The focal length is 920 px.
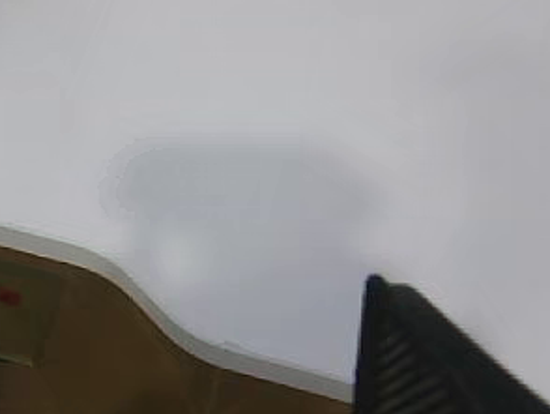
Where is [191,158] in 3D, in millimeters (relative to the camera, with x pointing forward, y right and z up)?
(379, -34, 20)

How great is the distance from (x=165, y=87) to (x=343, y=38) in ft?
0.285

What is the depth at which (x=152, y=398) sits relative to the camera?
3.894ft

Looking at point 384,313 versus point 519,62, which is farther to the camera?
point 519,62

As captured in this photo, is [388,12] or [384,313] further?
[388,12]

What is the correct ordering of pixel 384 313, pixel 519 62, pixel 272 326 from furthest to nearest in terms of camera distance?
pixel 519 62
pixel 272 326
pixel 384 313

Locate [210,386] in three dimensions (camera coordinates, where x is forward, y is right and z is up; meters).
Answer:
(1.206, -0.085, -0.233)

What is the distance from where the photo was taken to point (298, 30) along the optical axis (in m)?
0.423

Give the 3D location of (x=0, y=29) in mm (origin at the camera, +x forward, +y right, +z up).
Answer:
(402, -124, 80)

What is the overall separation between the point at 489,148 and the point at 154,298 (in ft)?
0.516

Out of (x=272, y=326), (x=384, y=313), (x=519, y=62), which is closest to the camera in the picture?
(x=384, y=313)

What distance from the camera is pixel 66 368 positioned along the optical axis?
46.84 inches

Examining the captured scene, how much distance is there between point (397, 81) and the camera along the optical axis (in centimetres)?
41.3

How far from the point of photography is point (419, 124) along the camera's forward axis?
402 millimetres

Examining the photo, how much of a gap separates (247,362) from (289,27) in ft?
0.532

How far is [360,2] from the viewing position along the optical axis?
0.436m

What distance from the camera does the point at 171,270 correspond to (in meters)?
0.351

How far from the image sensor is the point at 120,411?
117.0 cm

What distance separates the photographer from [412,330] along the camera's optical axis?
10.5 cm

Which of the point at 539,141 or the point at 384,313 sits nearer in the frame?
the point at 384,313

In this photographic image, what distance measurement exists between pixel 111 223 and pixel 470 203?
0.477ft

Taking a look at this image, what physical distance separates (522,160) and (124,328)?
35.59 inches

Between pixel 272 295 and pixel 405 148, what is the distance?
0.091 m
